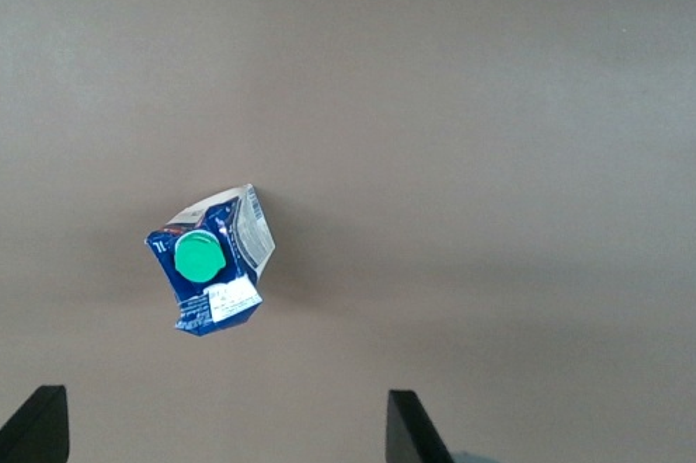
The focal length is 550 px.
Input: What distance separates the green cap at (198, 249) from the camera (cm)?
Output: 36.0 centimeters
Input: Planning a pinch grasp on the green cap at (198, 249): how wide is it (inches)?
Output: 1.3 inches
